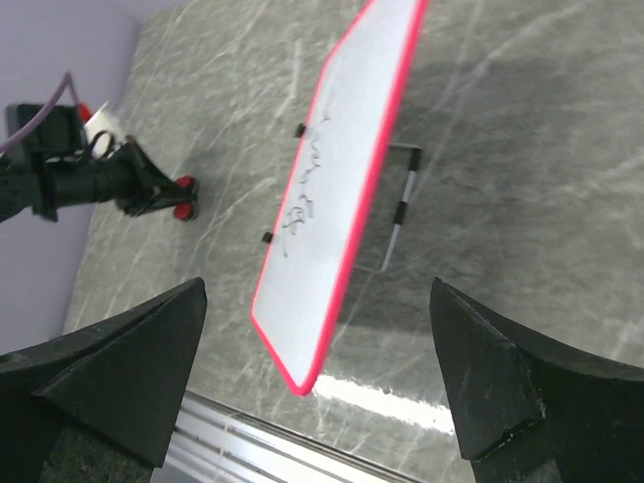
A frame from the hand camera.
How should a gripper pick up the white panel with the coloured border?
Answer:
Grip it gently by its border, away from the dark marks.
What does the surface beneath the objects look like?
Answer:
It is a grey-brown surface with paler streaks and patches of reflected light.
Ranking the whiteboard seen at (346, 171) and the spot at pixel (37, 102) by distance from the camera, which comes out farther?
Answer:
spot at pixel (37, 102)
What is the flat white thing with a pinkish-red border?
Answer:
It looks like a small whiteboard with dark marks on it.
